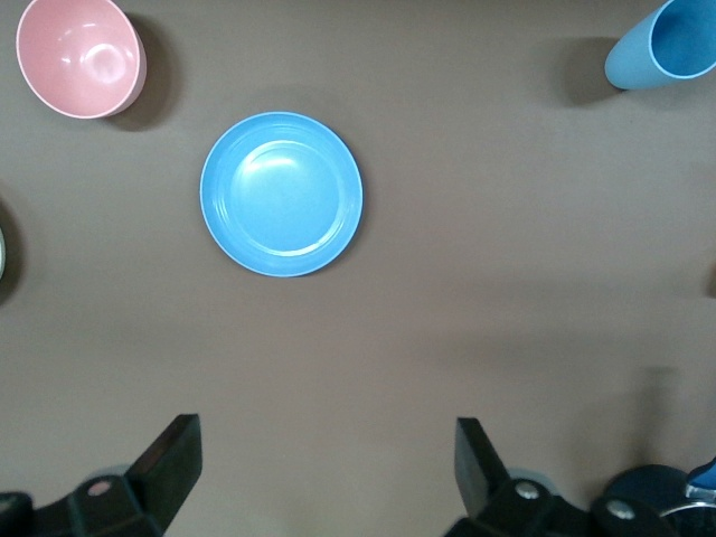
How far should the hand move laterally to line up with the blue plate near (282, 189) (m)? 0.083 m to the left to line up with the blue plate near (282, 189).
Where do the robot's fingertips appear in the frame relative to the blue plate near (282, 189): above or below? In the frame, the robot's fingertips are below the blue plate near (282, 189).
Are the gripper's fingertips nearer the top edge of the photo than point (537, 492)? Yes.
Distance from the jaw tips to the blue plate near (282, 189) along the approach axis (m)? 0.395 m ahead.
